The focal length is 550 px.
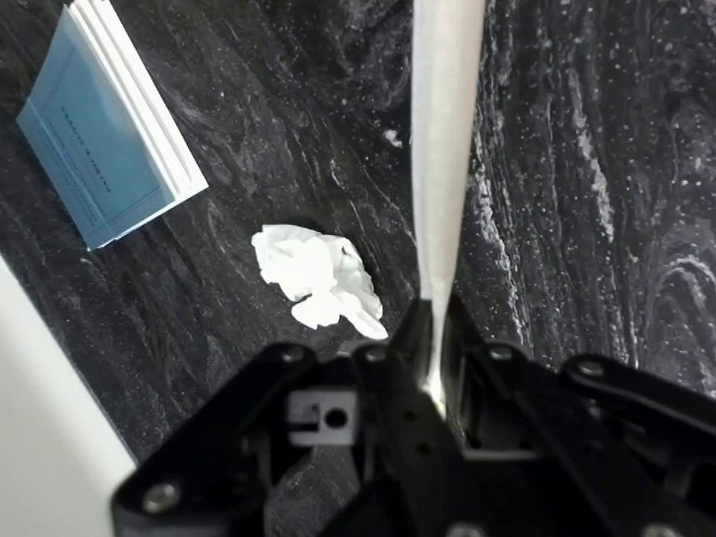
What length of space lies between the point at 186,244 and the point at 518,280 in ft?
0.953

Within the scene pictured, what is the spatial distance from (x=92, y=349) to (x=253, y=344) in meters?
0.231

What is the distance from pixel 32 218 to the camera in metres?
0.539

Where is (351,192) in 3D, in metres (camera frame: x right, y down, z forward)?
(-0.004, -0.043, 0.310)

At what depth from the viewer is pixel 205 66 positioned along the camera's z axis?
1.093ft

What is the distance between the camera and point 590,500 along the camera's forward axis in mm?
79

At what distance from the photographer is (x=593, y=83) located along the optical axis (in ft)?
0.679

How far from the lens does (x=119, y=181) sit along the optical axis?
1.453 feet

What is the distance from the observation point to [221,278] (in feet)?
1.466

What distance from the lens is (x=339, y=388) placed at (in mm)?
112

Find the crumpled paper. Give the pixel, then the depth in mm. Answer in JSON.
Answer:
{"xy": [318, 275], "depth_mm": 316}

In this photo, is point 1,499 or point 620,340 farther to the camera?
point 1,499

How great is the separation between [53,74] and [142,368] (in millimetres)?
309

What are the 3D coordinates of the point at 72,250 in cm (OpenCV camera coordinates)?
(-29.2, -1.9, 54.4)

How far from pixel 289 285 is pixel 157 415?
0.356 metres

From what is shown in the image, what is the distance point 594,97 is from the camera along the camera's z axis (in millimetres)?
209

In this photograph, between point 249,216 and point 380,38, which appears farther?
point 249,216

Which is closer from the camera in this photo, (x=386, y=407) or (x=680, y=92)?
(x=386, y=407)
